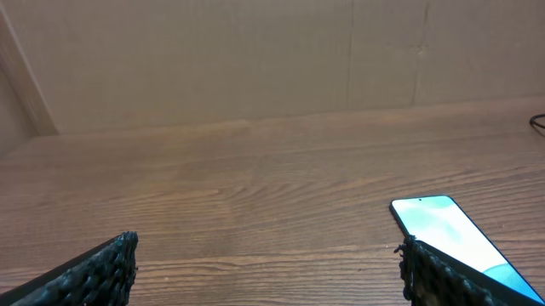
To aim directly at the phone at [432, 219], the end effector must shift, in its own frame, down.
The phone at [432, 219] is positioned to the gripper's right.
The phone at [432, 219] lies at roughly 31 cm from the camera.
